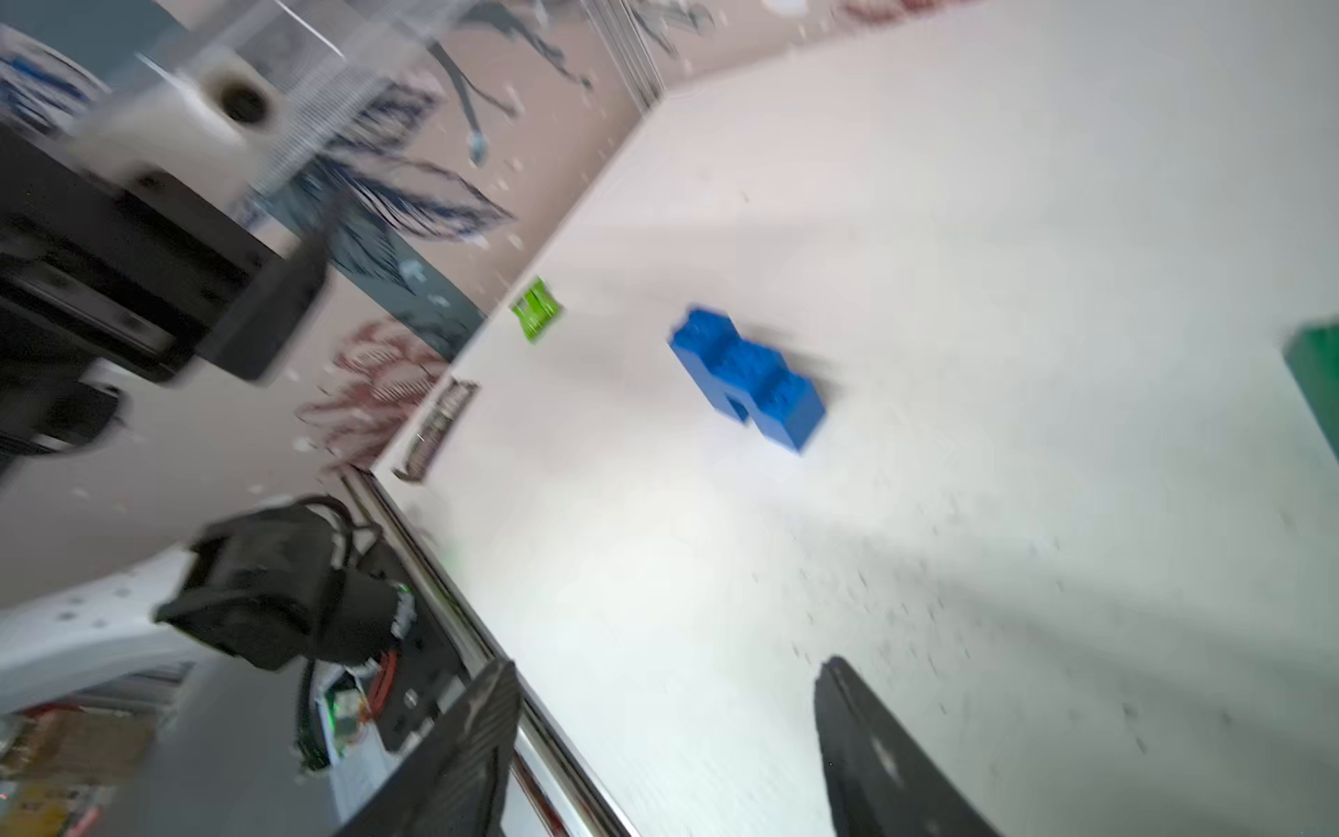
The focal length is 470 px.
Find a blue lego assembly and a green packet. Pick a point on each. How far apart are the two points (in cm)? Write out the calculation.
Blue lego assembly: at (746, 381), depth ≈ 27.8 cm
Green packet: at (537, 306), depth ≈ 57.3 cm
Offset across the image ≈ 22.9 cm
Depth offset = 57.3 - 27.8 = 29.5 cm
Distance = √(offset across the image² + depth offset²) = √(22.9² + 29.5²) = 37.3 cm
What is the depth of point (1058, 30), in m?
0.384
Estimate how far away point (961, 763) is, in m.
0.191
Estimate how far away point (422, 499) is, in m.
0.505
